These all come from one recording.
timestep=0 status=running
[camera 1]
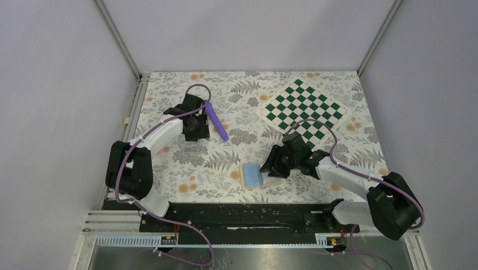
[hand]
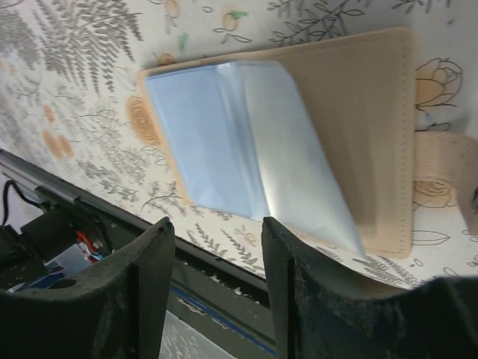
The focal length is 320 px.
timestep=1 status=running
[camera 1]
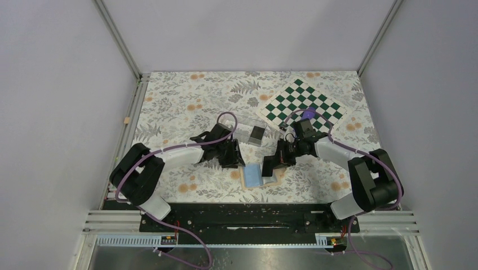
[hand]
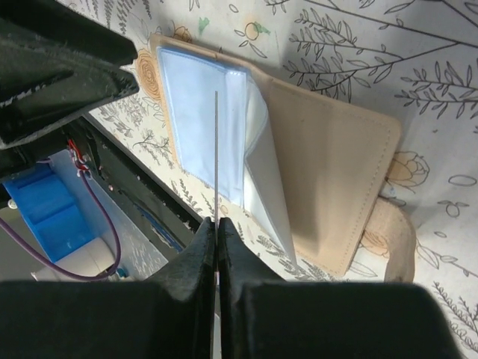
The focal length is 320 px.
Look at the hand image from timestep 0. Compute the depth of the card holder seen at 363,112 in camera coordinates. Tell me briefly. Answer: That's 0.140 metres.
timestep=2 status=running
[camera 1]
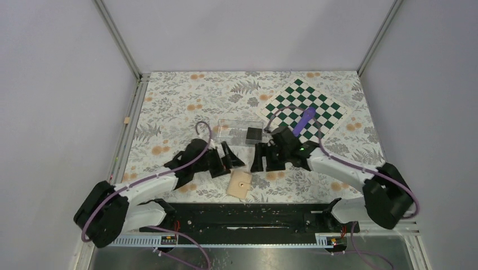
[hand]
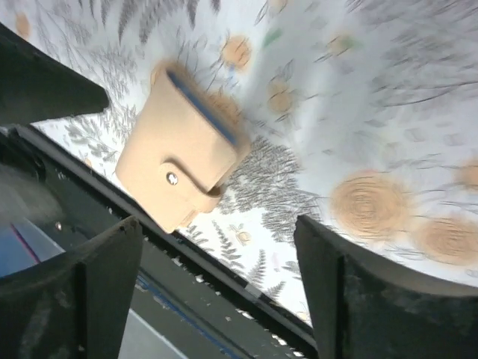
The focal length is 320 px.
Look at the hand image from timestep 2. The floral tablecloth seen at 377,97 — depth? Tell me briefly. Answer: It's roughly 0.161 metres from the lens.
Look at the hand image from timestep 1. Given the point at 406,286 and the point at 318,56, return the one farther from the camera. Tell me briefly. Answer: The more distant is the point at 318,56.
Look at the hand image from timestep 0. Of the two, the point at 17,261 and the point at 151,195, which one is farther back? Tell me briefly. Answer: The point at 17,261 is deeper.
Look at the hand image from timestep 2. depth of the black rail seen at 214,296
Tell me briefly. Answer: Around 0.282 metres.
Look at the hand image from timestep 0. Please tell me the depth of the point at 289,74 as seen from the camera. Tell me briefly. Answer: Estimated at 0.148 metres.
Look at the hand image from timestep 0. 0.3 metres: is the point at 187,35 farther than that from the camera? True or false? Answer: false
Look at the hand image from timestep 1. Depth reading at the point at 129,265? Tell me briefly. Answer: Approximately 0.665 metres.
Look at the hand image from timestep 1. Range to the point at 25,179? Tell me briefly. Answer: The camera is 0.784 metres from the point at 25,179.
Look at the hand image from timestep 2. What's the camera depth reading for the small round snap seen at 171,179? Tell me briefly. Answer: 0.230 metres or so.
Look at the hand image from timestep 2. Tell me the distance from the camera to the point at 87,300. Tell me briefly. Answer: It's roughly 0.087 metres from the lens.
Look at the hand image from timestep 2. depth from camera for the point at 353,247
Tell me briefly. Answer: The point at 353,247 sits about 0.106 metres away.
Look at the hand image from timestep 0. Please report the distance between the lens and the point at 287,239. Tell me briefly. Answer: 0.114 metres from the camera.
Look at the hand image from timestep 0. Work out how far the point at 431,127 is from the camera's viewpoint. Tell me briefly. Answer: Maybe 0.127 metres.
